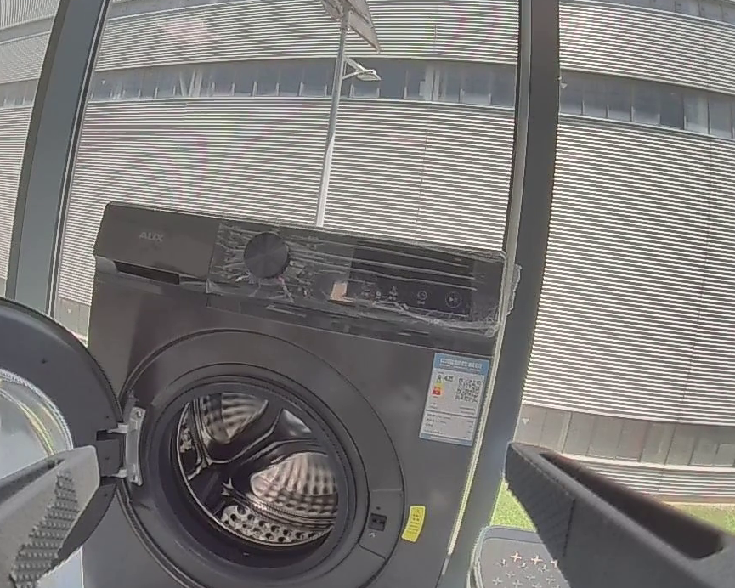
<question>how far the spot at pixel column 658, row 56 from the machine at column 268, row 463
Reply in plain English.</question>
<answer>Looks like 1.351m.</answer>
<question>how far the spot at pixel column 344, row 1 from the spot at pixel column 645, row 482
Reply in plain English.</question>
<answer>Looks like 1.538m.</answer>
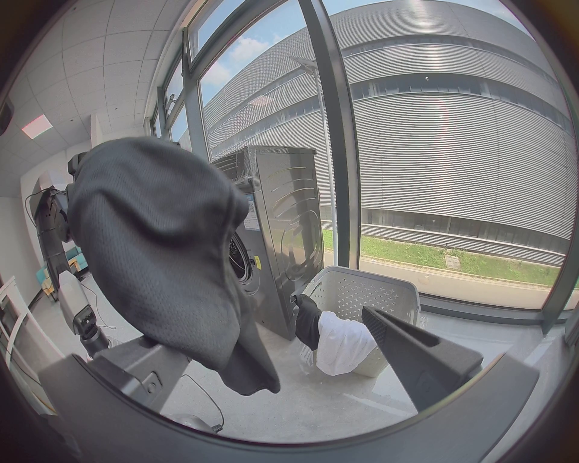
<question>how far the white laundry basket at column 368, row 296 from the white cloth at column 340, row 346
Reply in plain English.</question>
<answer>Looks like 0.291m.</answer>
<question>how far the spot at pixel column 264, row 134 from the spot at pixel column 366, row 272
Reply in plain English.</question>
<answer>Looks like 1.065m.</answer>
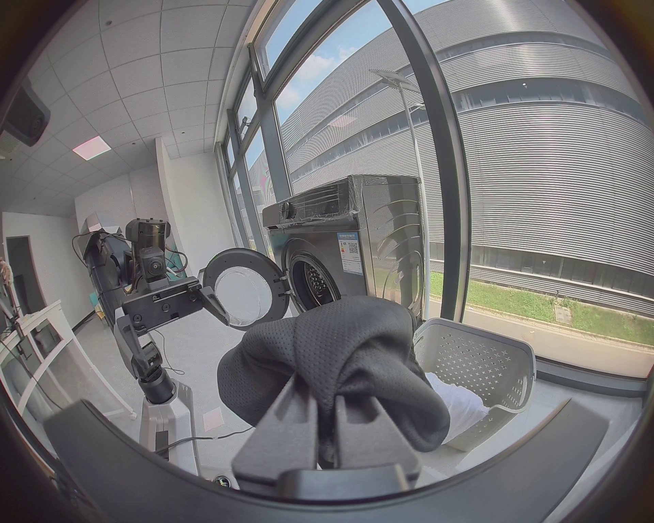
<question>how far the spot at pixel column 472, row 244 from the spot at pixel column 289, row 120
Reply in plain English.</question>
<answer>Looks like 1.767m.</answer>
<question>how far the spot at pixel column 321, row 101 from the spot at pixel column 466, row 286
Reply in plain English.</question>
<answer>Looks like 1.483m.</answer>
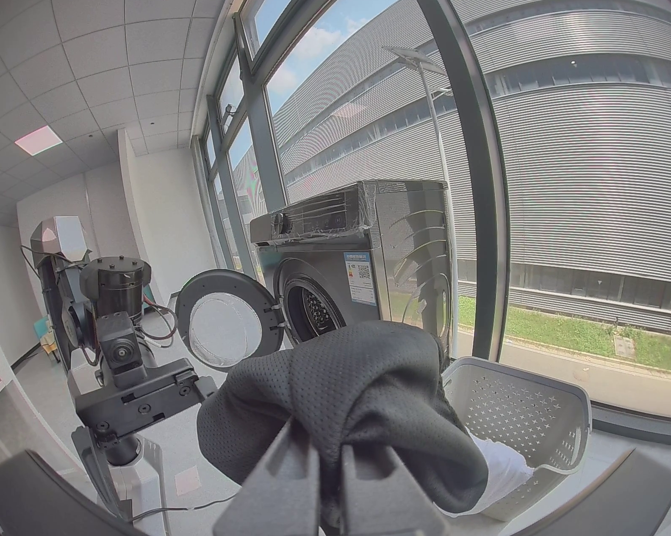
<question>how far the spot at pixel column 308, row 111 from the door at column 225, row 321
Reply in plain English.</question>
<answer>Looks like 1.346m.</answer>
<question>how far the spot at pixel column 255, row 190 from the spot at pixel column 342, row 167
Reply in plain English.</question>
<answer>Looks like 1.400m.</answer>
